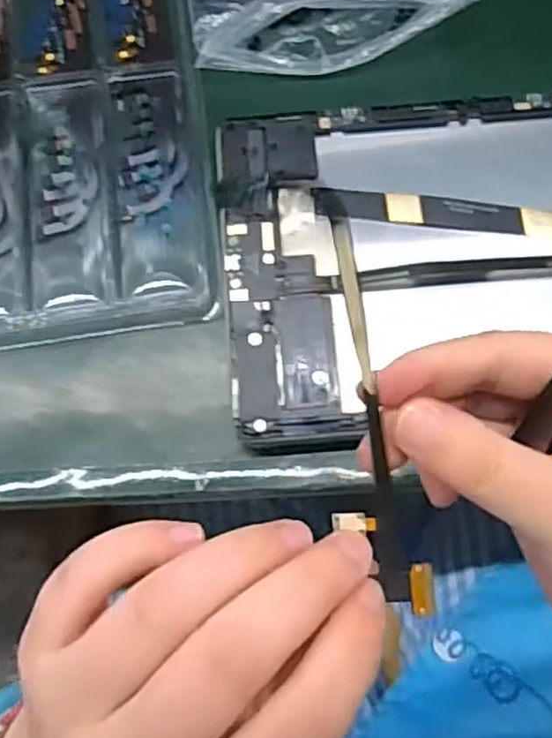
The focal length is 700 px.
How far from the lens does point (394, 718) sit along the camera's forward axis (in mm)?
423

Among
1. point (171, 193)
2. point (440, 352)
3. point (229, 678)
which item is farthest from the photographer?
point (171, 193)

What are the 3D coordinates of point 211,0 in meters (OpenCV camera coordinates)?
(-0.035, -0.198, 0.359)

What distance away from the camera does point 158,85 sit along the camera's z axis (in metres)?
0.350

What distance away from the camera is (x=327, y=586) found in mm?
168

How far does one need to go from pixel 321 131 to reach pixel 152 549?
0.217 meters

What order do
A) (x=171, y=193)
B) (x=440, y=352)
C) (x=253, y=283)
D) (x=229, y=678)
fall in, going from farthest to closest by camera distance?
(x=171, y=193), (x=253, y=283), (x=440, y=352), (x=229, y=678)

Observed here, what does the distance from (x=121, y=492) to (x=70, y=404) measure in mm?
46

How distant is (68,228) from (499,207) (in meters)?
0.204

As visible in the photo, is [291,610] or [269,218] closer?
[291,610]

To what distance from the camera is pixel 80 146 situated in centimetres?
34.4

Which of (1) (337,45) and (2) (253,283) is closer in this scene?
(2) (253,283)

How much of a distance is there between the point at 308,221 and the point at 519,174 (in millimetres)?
101

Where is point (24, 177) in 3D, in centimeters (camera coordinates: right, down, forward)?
(-12.4, -9.4, 34.3)

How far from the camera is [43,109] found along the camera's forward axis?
0.350m

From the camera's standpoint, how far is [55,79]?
0.355 m

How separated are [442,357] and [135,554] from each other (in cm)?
9.0

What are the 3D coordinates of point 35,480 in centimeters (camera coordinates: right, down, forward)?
(-10.4, 4.7, 32.0)

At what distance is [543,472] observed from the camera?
0.576 ft

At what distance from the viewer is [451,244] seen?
12.11 inches

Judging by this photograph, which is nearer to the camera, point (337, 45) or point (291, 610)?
point (291, 610)

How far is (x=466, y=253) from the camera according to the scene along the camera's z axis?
306mm

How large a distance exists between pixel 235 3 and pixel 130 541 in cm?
29.7
